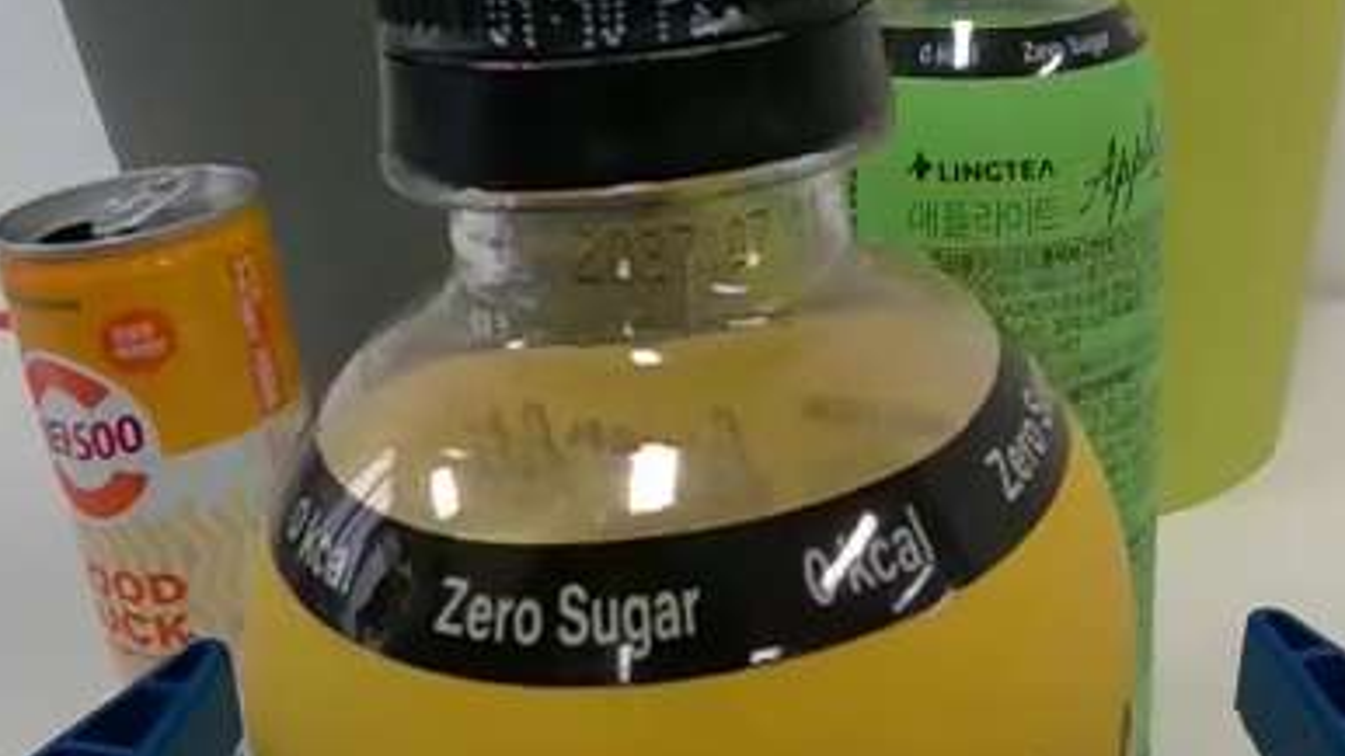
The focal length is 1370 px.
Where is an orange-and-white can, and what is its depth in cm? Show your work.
Position in the image: (162, 371)
Edges: (51, 446), (297, 383)
Apparent size = sqrt((297 - 51)^2 + (446 - 383)^2) = 254 px
Real size: about 4.9 cm
Depth = focal length * real size / apparent size = 1370 * 4.9 / 254 = 26.4 cm
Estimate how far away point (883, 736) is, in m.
0.073
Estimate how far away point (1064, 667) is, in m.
0.080
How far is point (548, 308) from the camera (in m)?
0.082
